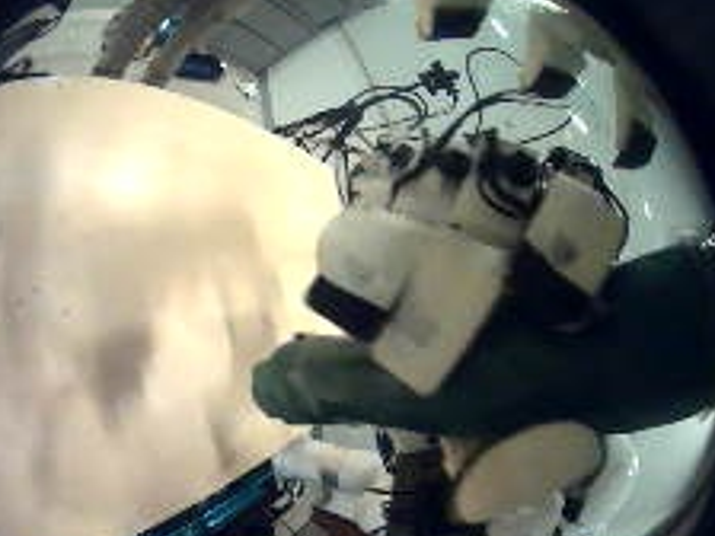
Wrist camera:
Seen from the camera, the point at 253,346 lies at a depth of 364 mm.
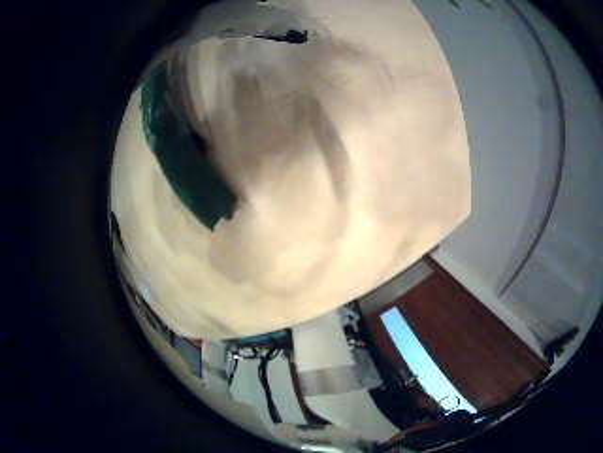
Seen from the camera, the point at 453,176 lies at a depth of 174 mm.
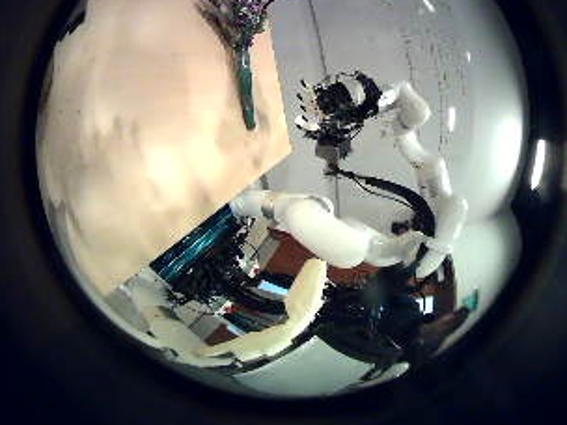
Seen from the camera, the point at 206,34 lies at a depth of 137 mm.
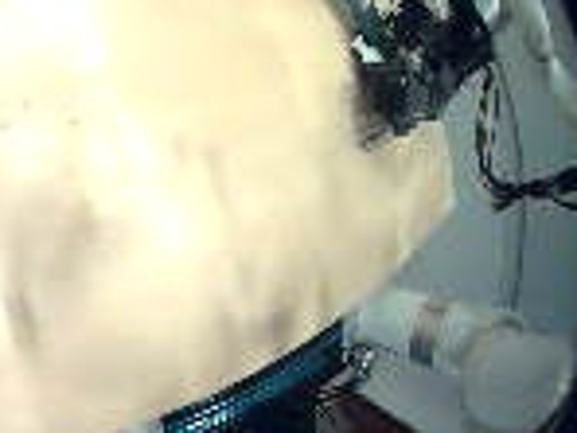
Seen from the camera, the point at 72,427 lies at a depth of 210 mm.
